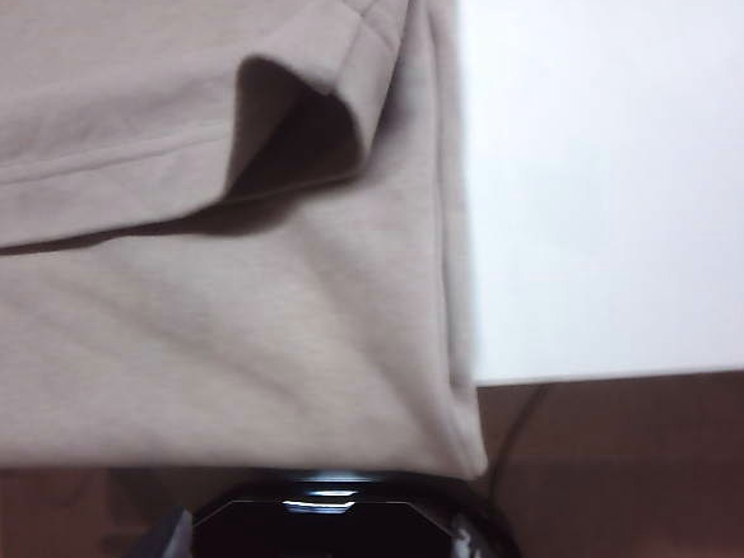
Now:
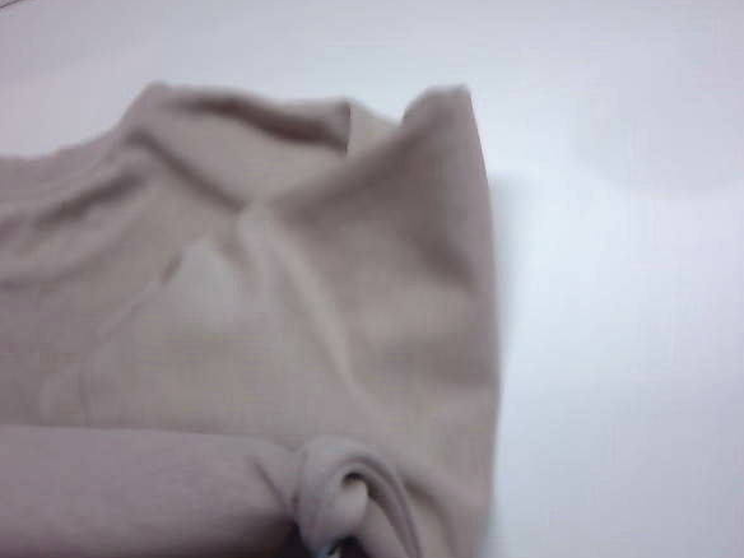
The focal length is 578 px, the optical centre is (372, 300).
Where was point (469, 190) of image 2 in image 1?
out of view
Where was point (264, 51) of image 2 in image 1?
out of view
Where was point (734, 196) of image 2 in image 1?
out of view
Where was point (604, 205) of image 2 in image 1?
out of view
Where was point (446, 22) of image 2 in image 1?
out of view
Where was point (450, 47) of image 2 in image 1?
out of view
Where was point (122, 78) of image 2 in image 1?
out of view
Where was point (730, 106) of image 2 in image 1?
out of view
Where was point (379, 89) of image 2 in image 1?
out of view
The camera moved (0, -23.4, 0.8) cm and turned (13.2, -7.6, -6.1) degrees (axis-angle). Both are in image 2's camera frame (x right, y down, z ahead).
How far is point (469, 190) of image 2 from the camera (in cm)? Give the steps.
Match in image 1: out of view, so can't triangulate
Estimated depth: about 20.4 cm
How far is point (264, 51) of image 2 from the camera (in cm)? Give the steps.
Match in image 1: out of view, so can't triangulate
Estimated depth: about 30.3 cm
